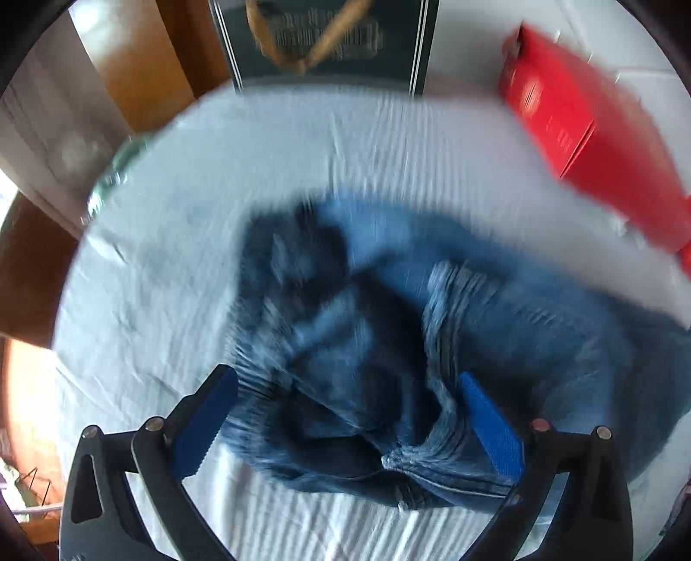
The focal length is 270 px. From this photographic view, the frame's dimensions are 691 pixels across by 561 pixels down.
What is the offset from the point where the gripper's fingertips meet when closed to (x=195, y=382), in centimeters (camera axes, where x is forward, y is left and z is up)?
(3.9, 11.2, -3.4)

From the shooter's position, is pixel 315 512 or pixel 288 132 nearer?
pixel 315 512

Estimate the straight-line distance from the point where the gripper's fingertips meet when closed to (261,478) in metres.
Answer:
0.110

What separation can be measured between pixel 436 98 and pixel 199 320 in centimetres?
39.4

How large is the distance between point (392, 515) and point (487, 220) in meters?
0.254

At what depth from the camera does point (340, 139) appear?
246 millimetres

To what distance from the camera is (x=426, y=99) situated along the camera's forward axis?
0.282 meters

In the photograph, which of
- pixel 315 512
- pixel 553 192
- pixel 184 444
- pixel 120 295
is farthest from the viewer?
pixel 553 192

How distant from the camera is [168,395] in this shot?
0.164m

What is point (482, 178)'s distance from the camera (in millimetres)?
235

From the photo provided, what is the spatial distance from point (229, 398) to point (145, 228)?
0.227 metres

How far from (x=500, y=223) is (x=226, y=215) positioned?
0.255 meters

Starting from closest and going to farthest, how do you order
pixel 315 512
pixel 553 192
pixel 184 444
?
pixel 184 444 → pixel 315 512 → pixel 553 192

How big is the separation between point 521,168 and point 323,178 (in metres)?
0.242

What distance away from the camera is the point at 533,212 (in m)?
0.224

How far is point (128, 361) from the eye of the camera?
0.559 feet

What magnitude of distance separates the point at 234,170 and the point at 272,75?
0.567ft

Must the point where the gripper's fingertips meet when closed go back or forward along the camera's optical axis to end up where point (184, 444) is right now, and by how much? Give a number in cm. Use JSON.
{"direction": "back", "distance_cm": 7.4}

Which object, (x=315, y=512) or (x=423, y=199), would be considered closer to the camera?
(x=315, y=512)

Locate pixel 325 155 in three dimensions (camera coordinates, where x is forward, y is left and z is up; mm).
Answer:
(237, 18, 133)

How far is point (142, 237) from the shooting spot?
208 millimetres

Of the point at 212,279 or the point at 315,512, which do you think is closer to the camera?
the point at 315,512

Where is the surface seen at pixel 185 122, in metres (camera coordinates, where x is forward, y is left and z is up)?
(0.268, 0.223, 0.237)

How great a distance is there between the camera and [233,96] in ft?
0.932

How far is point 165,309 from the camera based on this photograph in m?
0.186

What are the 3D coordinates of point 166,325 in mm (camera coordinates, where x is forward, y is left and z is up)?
(182, 146, -28)

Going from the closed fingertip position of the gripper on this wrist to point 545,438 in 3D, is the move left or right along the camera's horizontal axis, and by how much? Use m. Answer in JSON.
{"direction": "right", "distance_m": 0.059}
